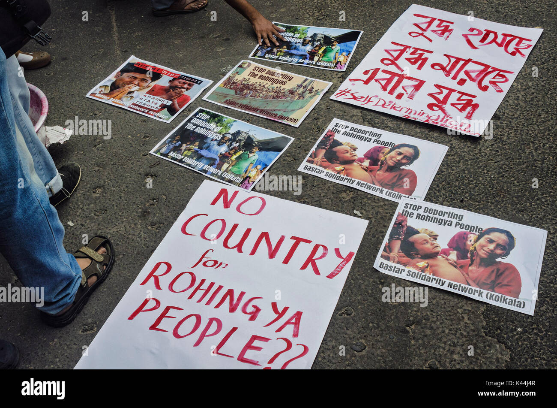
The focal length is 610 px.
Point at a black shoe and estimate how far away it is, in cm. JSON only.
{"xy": [67, 182], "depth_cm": 170.1}
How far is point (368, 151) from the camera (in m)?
1.715
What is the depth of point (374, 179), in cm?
165.2
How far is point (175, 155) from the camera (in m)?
1.771
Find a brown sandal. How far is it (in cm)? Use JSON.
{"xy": [85, 276], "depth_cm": 148.2}
